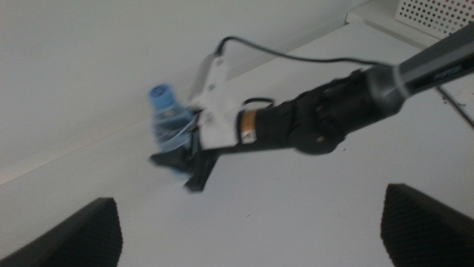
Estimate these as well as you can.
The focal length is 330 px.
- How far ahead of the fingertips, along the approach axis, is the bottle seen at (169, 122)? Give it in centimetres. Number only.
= 32.9
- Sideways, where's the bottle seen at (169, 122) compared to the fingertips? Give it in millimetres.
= 94 left
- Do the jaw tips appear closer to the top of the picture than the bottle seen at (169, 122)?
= no
